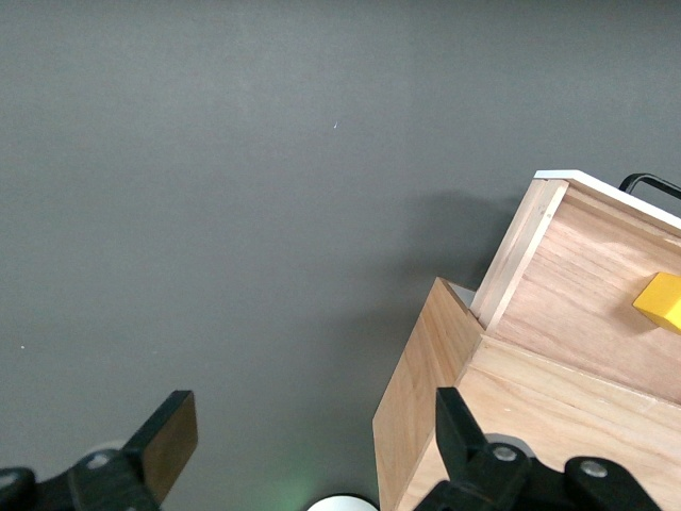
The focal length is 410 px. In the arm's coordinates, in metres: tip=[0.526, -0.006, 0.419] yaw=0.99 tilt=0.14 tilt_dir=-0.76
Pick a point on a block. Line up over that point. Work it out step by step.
Block: at (660, 302)
Where the gripper would land: (343, 237)
Offset right in the picture ≈ 0.342 m
Offset up in the picture ≈ -0.049 m
Picture right, in the arm's axes = (cos(yaw), sin(yaw)) = (cos(0.99), sin(0.99)) = (0.549, 0.836)
Picture up, in the arm's axes = (-sin(yaw), cos(yaw)) = (-0.836, 0.549)
Move = offset right × picture right + offset up × picture up = 0.342 × (0.549, 0.836) + (-0.049) × (-0.836, 0.549) = (0.229, 0.259) m
Goal = tip + move = (0.526, -0.006) + (0.229, 0.259) = (0.755, 0.253) m
Distance to move = √(0.229² + 0.259²) = 0.346 m
Lined up already (within 0.02 m)? 0.346 ≥ 0.02, so no
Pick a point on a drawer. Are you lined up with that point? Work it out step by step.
Drawer: at (596, 287)
Where the gripper would land: (343, 237)
Offset right in the picture ≈ 0.290 m
Offset up in the picture ≈ -0.041 m
Picture right, in the arm's axes = (cos(yaw), sin(yaw)) = (cos(0.99), sin(0.99)) = (0.549, 0.836)
Picture up, in the arm's axes = (-sin(yaw), cos(yaw)) = (-0.836, 0.549)
Move = offset right × picture right + offset up × picture up = 0.290 × (0.549, 0.836) + (-0.041) × (-0.836, 0.549) = (0.193, 0.220) m
Goal = tip + move = (0.526, -0.006) + (0.193, 0.220) = (0.719, 0.214) m
Distance to move = √(0.193² + 0.220²) = 0.293 m
Lined up (within 0.02 m)? 0.293 ≥ 0.02, so no
